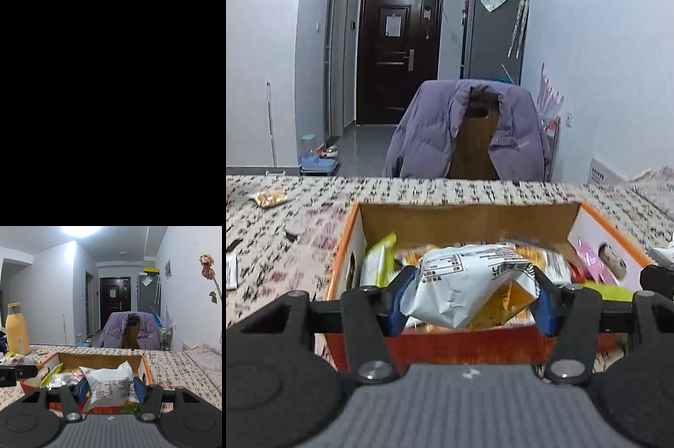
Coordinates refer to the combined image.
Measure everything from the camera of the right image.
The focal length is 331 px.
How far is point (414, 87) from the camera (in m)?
4.517
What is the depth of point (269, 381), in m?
0.046
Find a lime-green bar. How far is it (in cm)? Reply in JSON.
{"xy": [378, 263], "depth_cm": 33.5}
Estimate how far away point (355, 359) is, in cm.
6.2
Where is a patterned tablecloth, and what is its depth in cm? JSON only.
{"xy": [290, 252], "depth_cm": 40.5}
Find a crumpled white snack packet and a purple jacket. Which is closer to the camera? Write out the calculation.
Crumpled white snack packet: at (471, 289), depth ≈ 12.7 cm
Purple jacket: at (435, 128), depth ≈ 118.8 cm
Compare the depths: 12.7 < 118.8
Closer: crumpled white snack packet
